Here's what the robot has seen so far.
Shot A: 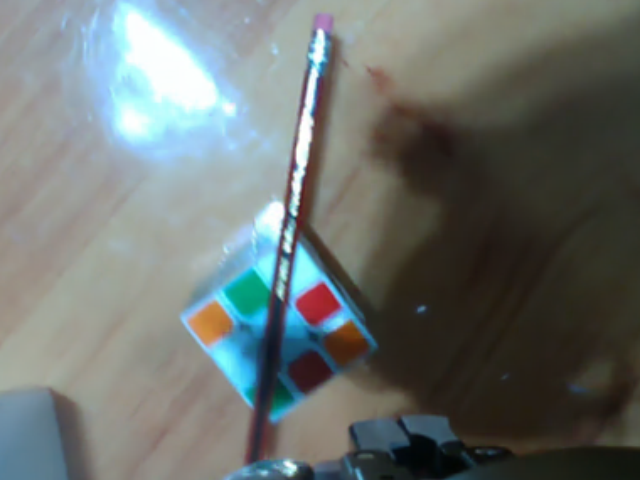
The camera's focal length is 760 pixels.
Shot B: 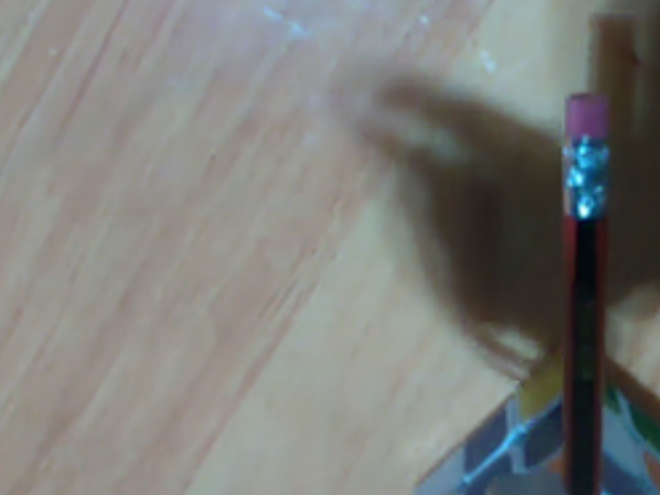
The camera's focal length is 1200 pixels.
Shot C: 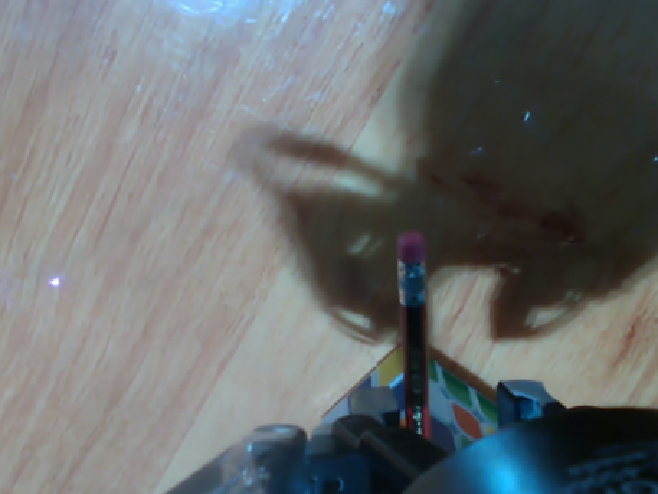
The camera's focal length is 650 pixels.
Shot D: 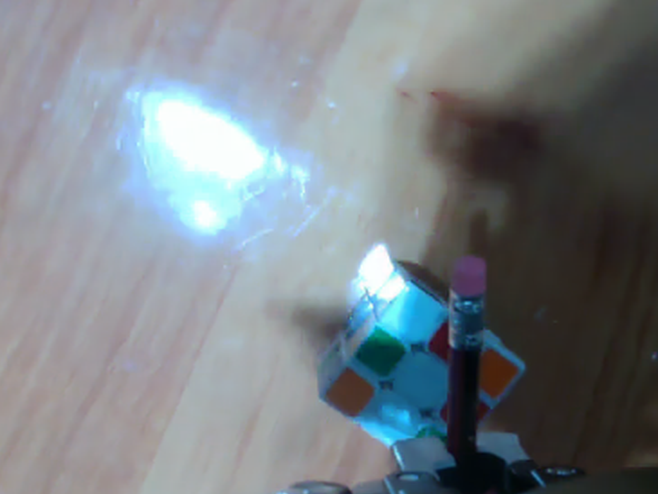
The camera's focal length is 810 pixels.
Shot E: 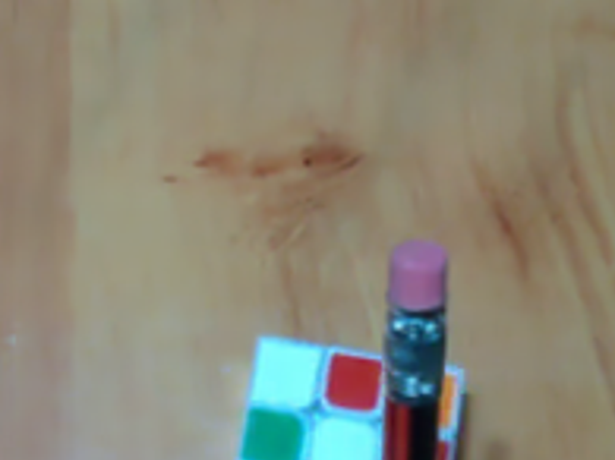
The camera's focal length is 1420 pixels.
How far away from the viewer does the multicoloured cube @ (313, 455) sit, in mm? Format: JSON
{"estimate_mm": 373}

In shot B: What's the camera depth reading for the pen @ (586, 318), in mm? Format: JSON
{"estimate_mm": 216}

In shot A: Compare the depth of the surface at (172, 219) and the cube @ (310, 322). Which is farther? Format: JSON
{"estimate": "surface at (172, 219)"}

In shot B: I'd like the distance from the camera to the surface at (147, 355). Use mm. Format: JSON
{"estimate_mm": 288}

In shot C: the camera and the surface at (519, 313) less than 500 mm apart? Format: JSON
{"estimate": true}

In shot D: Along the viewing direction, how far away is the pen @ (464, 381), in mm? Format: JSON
{"estimate_mm": 163}

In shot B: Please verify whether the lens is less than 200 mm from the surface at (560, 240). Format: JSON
{"estimate": false}

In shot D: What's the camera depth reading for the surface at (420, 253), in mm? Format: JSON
{"estimate_mm": 347}

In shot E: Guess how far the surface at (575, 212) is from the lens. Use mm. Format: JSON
{"estimate_mm": 452}

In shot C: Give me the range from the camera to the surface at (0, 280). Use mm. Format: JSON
{"estimate_mm": 246}

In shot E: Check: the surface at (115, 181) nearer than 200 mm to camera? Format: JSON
{"estimate": false}

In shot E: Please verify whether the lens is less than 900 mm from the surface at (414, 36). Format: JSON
{"estimate": true}

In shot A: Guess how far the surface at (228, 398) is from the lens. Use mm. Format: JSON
{"estimate_mm": 352}

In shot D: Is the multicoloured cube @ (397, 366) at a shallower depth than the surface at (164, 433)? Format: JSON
{"estimate": true}

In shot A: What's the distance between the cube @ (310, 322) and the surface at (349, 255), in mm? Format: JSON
{"estimate_mm": 61}

